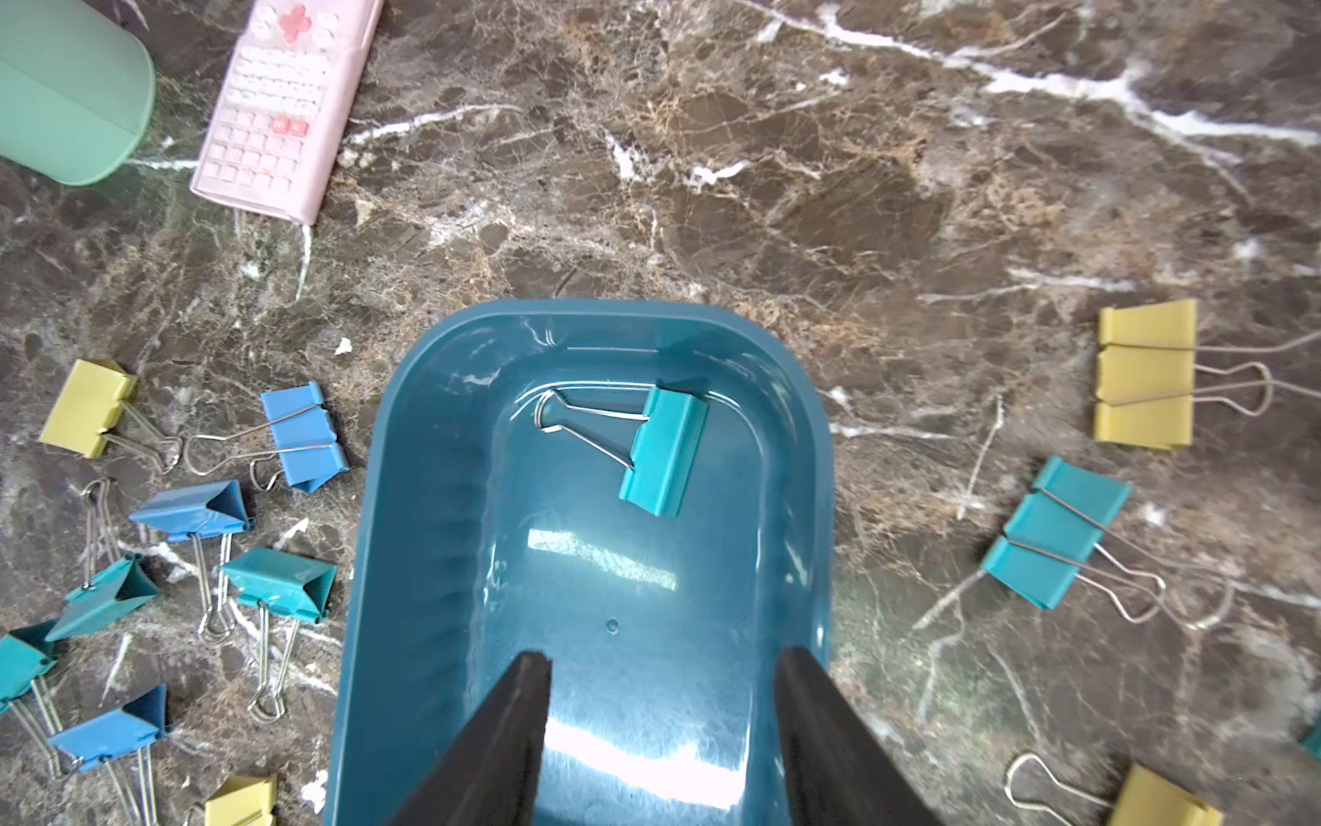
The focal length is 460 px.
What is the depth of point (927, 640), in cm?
19.2
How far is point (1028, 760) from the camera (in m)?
0.182
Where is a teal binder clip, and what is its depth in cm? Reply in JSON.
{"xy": [658, 462], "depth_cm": 20.3}
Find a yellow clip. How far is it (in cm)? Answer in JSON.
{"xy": [250, 798], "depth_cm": 23.0}
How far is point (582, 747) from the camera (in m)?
0.207
